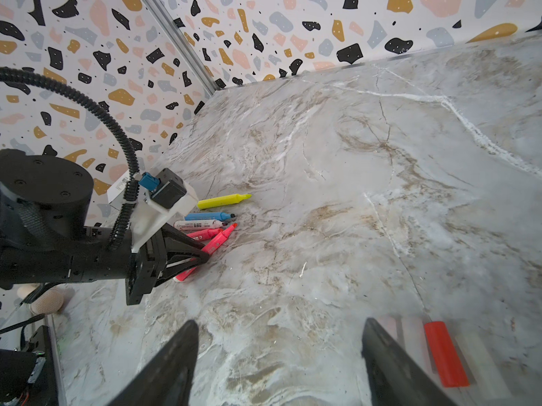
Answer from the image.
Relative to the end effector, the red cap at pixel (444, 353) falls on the right.
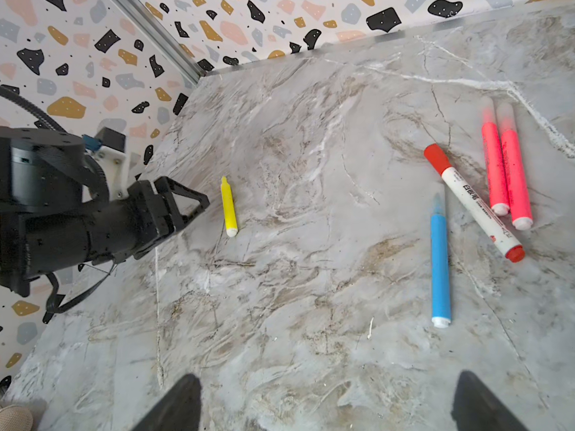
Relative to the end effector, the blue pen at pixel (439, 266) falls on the right.
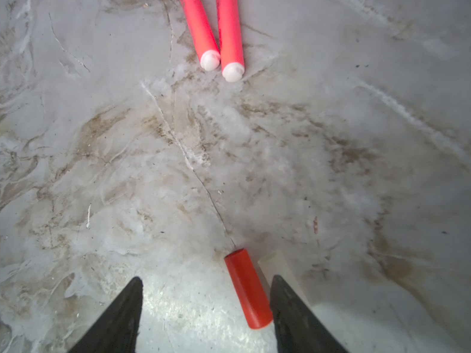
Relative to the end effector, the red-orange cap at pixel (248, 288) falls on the right.
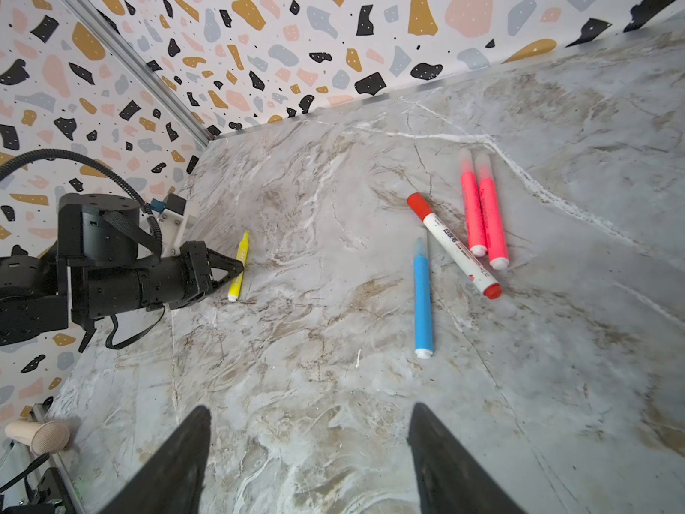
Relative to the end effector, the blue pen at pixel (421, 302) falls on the right.
